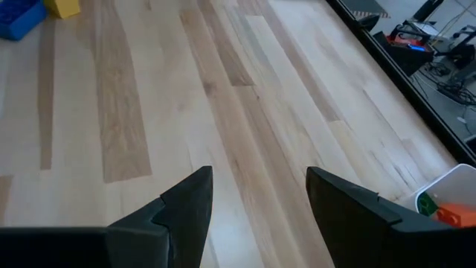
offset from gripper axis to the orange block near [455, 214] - Right: 0.247 m, down: 0.135 m.
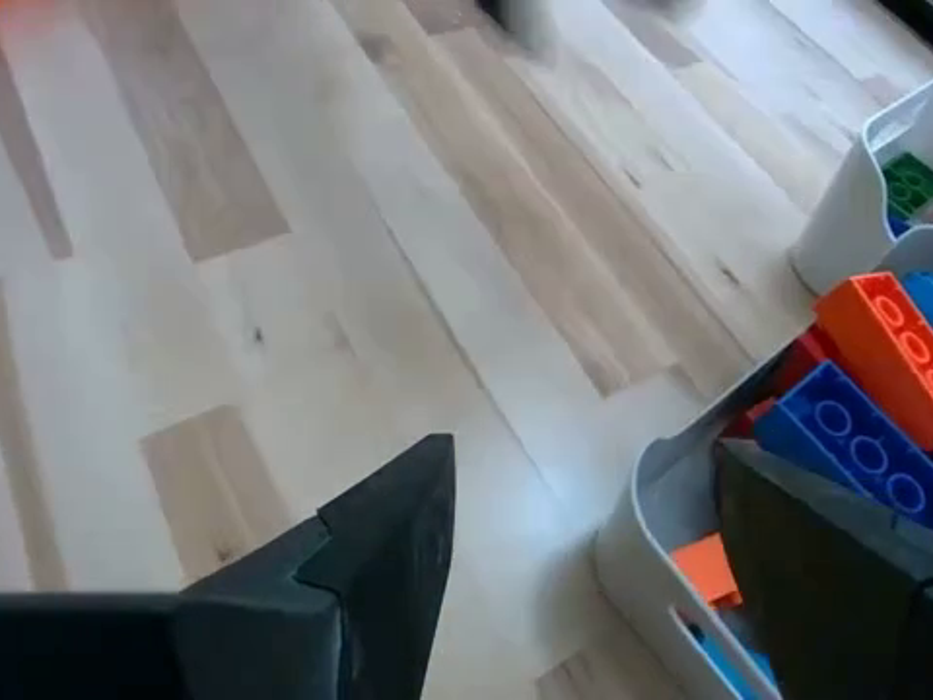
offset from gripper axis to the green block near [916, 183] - Right: 0.208 m, up: 0.021 m.
